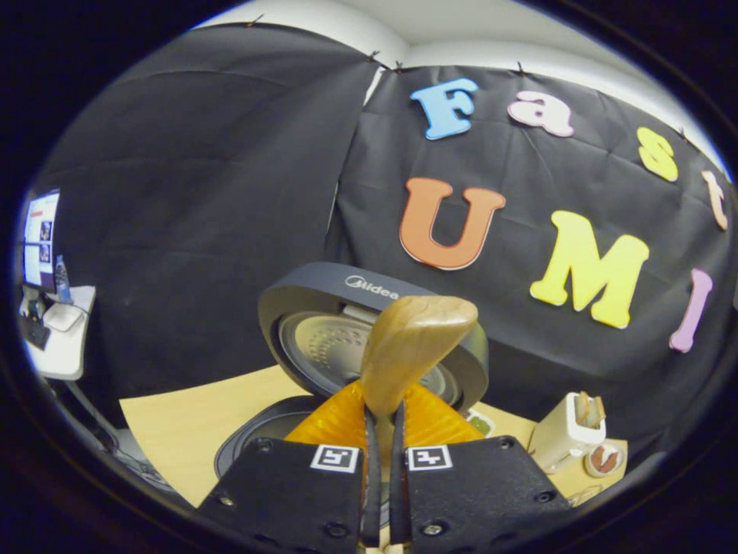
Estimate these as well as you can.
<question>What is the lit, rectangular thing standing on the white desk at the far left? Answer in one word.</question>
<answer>Monitor</answer>
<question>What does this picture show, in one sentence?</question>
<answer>A fisheye view shows a gripper holding a wooden object near an open Midea appliance, with colourful letters on a black cloth behind.</answer>
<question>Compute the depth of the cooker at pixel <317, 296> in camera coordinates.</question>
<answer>0.157 m</answer>
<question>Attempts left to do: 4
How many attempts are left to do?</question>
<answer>There are 4 attempts left to do.</answer>
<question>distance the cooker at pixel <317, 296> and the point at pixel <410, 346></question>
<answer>0.090 m</answer>
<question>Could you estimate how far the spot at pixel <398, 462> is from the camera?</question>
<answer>0.060 m</answer>
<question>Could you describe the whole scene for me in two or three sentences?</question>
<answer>A black gripper with orange fingers holds a wooden object in front of an open Midea appliance on a light wooden table. Behind it, black cloth hangs on the walls, decorated with large colourful letters. A white desk with a screen and a bottle stands off to the left.</answer>
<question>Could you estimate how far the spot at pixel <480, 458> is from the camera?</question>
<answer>0.051 m</answer>
